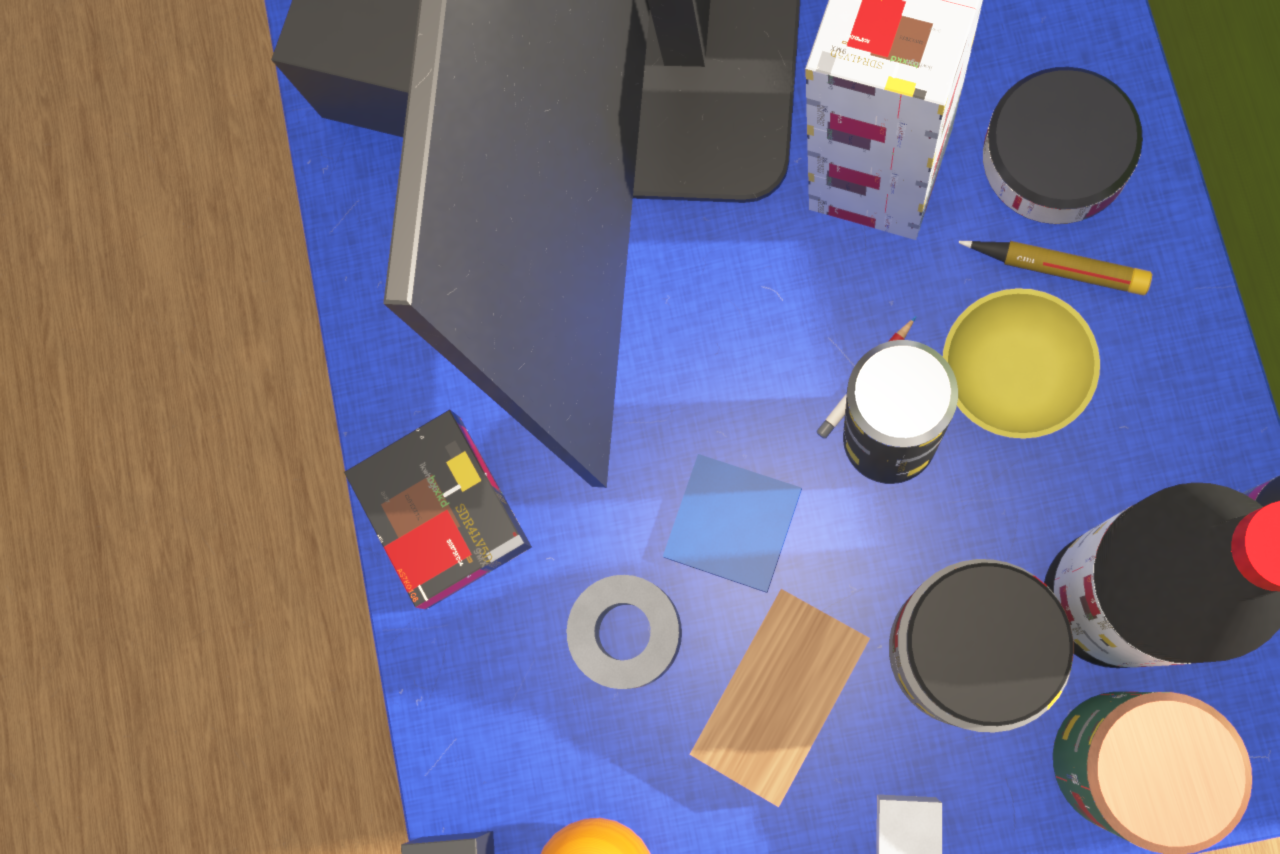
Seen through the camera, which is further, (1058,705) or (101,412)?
(101,412)

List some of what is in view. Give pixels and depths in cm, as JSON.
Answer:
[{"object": "box", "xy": [884, 106], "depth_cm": 65.8}, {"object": "jar", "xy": [982, 646], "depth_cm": 65.8}]

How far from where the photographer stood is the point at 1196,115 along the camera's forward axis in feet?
4.573

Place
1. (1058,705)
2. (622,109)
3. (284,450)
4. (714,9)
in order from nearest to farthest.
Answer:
(622,109) → (1058,705) → (714,9) → (284,450)

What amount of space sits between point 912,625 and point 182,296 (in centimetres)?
145.9

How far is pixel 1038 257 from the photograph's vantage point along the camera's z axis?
801 mm

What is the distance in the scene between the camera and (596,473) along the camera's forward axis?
71.2 centimetres

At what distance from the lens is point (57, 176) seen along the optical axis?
6.384 feet

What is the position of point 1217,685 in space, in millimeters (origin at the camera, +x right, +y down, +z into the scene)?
(313, 140, 761)

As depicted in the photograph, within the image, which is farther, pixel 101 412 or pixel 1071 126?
pixel 101 412

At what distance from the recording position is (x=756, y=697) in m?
0.760

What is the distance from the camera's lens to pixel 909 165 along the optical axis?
28.24 inches

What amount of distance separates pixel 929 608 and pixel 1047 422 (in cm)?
17.3

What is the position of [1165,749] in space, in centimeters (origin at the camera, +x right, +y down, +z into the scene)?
(24.5, 15.0, 65.5)

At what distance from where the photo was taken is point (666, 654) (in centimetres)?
78.2

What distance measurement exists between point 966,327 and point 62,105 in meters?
1.583

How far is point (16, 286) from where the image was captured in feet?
6.310

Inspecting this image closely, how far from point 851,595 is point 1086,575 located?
6.67 inches
